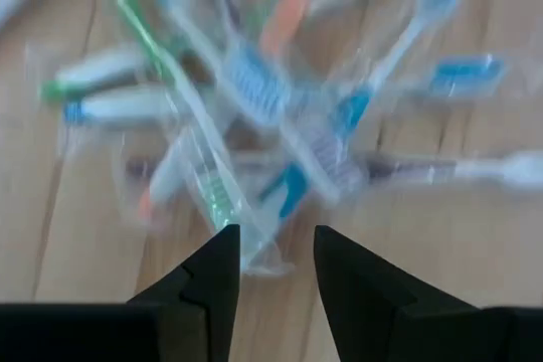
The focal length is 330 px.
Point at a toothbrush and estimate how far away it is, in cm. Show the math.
Location: (129, 106)
Edge pixels: (123, 88), (127, 126)
Apparent size = √((127 − 123)² + (126 − 88)²) = 38 px
Real size ≈ 1.7 cm
Distance from the camera = focal length × real size ÷ apparent size = 330 × 1.7 ÷ 38 = 14.8 cm
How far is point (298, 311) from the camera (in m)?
0.14
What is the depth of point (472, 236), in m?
0.14
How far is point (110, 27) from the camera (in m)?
0.15
